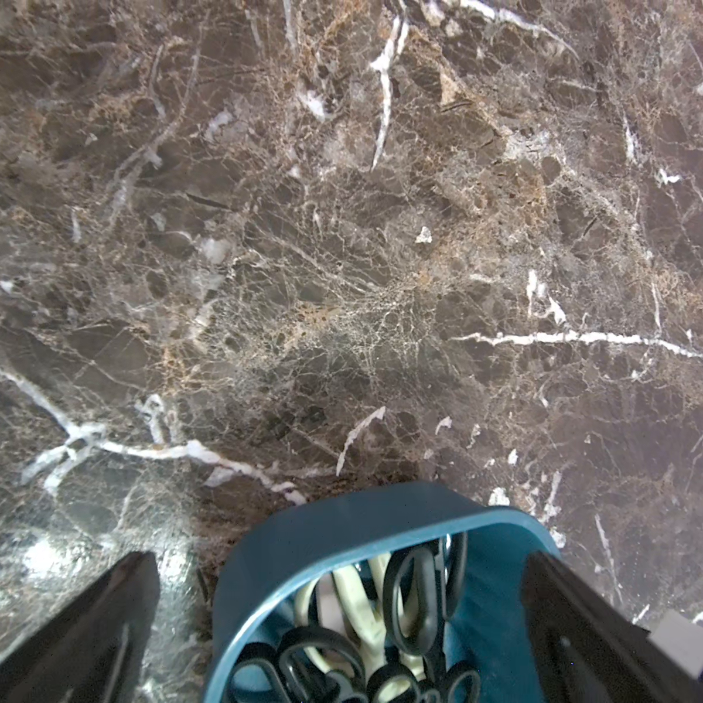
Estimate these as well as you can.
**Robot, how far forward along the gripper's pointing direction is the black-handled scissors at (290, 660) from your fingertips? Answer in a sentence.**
Depth-wise, along the approach, the black-handled scissors at (290, 660) lies in front of the fingers by 0.035m.

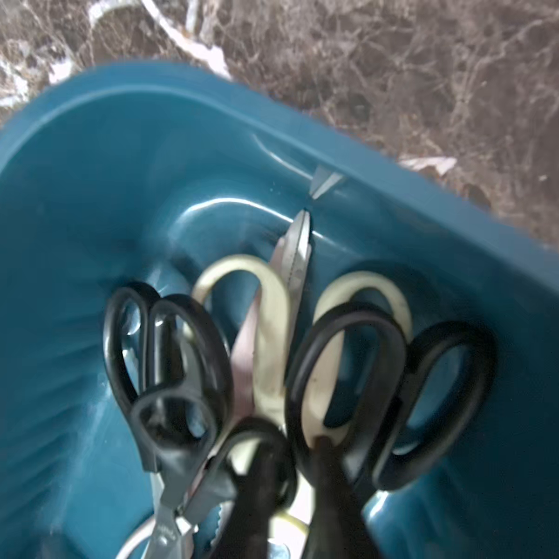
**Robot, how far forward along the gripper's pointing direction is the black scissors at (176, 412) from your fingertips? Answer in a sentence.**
Depth-wise, along the approach, the black scissors at (176, 412) lies in front of the fingers by 0.016m.

